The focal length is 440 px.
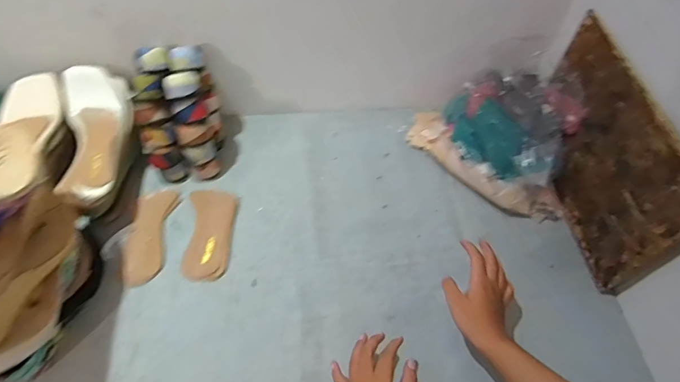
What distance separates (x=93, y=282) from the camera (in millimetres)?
672

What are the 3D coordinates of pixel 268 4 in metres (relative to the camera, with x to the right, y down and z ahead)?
(-0.118, -0.311, 0.725)

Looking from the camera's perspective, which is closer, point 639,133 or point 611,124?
point 639,133

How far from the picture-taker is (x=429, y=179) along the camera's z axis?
0.785 m

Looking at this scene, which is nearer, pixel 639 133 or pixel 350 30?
pixel 639 133

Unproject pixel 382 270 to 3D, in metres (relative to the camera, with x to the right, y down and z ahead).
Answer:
(0.069, 0.124, 0.699)

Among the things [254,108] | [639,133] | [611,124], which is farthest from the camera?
[254,108]

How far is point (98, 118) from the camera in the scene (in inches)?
28.81

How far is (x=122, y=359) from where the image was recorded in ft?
2.029

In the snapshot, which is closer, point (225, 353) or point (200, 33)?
point (225, 353)

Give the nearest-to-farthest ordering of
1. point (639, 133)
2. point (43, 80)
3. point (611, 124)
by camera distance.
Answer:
point (639, 133) < point (611, 124) < point (43, 80)

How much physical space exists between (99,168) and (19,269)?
21.5 cm

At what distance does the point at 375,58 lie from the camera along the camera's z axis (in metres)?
0.846

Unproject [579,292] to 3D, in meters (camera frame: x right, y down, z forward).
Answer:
(0.370, 0.156, 0.667)

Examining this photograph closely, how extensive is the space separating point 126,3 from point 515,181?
679 mm

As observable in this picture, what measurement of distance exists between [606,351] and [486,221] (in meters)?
0.247

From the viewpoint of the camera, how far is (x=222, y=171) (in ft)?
2.646

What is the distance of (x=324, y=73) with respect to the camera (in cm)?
84.8

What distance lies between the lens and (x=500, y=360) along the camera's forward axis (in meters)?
0.513

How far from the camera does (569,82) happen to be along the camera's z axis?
705 mm

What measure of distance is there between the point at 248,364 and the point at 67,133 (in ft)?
1.546

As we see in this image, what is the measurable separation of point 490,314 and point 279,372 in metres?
0.289

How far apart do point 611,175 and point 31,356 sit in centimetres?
82.2
